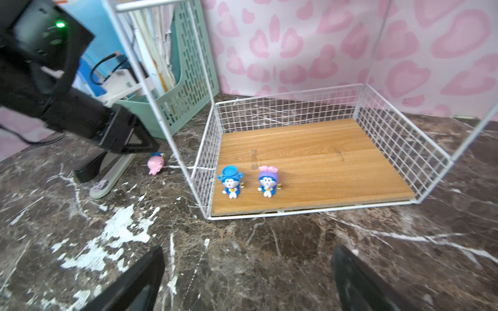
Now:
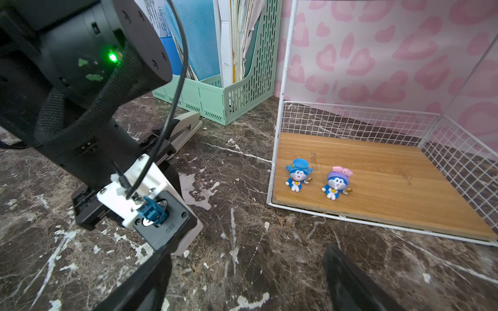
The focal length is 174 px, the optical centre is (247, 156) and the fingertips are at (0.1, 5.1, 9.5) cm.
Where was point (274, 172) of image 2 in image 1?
[214, 182]
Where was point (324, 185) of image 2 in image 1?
[260, 185]
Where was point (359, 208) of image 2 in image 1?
[294, 199]
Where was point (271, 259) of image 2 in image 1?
[209, 278]
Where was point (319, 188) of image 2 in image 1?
[257, 188]
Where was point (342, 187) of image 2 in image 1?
[272, 184]
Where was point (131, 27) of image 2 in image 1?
out of view
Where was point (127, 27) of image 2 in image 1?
out of view
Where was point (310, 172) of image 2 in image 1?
[241, 177]
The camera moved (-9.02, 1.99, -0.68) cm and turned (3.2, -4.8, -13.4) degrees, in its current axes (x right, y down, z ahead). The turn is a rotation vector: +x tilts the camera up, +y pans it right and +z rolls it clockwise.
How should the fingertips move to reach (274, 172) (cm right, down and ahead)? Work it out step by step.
Match in image 1: (214, 182)
Lens distortion: small
Corrected for the turn = (214, 182) rotated by (-3.2, 4.8, 13.4) degrees = (222, 185)
Shift in x = 222 - 274 = -52 px
Pixels from centre = 222 - 247 = -25 px
Depth = (focal length * move right - pixels from centre * move ahead) / shift = (174 * (-9.02) - (-25) * (-0.68)) / (-52) = (-1569.48 - 17) / (-52) = -1586.48 / (-52) = 30.5 cm
Right of the camera = (x - centre x) * depth / focal length = (274 - 247) * 30.5 / 174 = 4.7 cm
Down from the camera = (y - centre y) * depth / focal length = (172 - 156) * 30.5 / 174 = 2.8 cm
Offset = (right, down, depth) - fingertips = (4.7, 2.8, 30.5) - (0.1, 5.1, 9.5) = (4.6, -2.3, 21.0) cm
Between the fingers? no
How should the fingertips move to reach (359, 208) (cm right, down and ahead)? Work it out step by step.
Match in image 1: (294, 199)
Lens distortion: small
Corrected for the turn = (294, 199) rotated by (-3.2, 4.8, 13.4) degrees = (298, 223)
Shift in x = 298 - 359 = -61 px
Pixels from centre = 298 - 247 = 51 px
Depth = (focal length * move right - pixels from centre * move ahead) / shift = (174 * (-9.02) - 51 * (-0.68)) / (-61) = (-1569.48 - (-34.68)) / (-61) = -1534.8 / (-61) = 25.2 cm
Right of the camera ~ 16.3 cm
Down from the camera ~ 7.0 cm
Offset = (right, down, depth) - fingertips = (16.3, 7.0, 25.2) - (0.1, 5.1, 9.5) = (16.2, 1.9, 15.7) cm
Between the fingers? no
